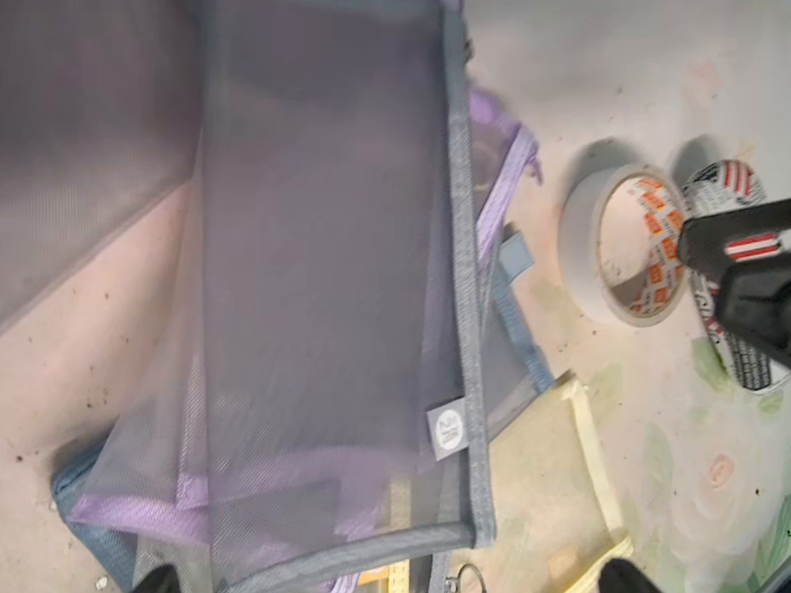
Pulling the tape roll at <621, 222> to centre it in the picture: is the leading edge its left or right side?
left
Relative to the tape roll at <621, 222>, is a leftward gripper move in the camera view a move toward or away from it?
away from
